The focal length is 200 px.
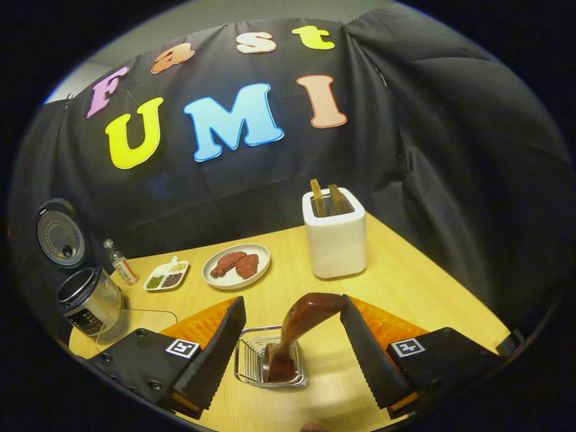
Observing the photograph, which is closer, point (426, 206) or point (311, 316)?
point (311, 316)

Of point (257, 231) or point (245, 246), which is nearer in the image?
point (245, 246)

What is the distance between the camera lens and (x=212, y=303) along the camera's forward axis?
0.387 metres

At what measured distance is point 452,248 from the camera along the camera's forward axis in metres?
0.520

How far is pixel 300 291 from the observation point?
0.381 m

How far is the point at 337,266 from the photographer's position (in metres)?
0.382

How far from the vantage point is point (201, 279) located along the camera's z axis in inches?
19.25

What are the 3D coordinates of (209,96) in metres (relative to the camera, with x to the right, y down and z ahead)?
(-0.336, -0.577, 0.618)

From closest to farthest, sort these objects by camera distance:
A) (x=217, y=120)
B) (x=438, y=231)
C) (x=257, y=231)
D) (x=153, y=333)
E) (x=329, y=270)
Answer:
1. (x=153, y=333)
2. (x=329, y=270)
3. (x=438, y=231)
4. (x=217, y=120)
5. (x=257, y=231)

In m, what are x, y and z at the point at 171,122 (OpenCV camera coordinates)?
(-0.496, -0.449, 0.615)

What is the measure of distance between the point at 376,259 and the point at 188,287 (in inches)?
19.90

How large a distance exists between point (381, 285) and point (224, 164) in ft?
2.329

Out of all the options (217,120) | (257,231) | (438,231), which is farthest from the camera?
(257,231)

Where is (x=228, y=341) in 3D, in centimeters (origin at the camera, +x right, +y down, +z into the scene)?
(-3.6, 8.5, 8.9)

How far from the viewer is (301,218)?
0.854 metres

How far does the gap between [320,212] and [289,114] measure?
0.586 m

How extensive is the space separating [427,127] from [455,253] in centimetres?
57.0

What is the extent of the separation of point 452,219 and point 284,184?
0.706 metres

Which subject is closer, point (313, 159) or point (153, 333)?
point (153, 333)

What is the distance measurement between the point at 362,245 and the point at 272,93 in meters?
0.758

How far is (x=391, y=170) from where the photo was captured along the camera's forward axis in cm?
78.4

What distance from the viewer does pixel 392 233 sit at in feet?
1.637

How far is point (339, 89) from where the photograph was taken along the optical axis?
2.316 feet
